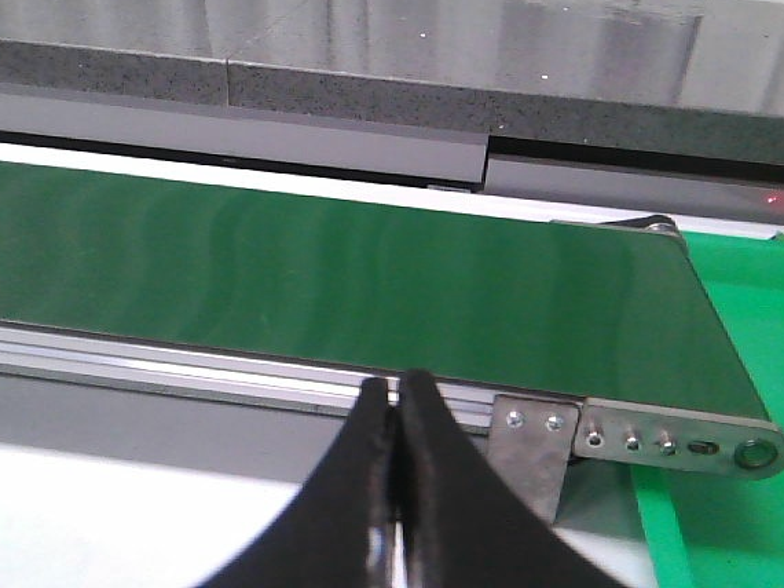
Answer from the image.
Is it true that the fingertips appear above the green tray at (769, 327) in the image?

No.

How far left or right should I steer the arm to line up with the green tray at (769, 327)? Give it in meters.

0.242 meters right.

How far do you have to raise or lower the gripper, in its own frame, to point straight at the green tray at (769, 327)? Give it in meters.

0.138 meters down.

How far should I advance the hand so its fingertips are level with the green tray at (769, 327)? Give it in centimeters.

Roughly 30.4 centimeters.

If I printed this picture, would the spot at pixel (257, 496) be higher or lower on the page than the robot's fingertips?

Lower.

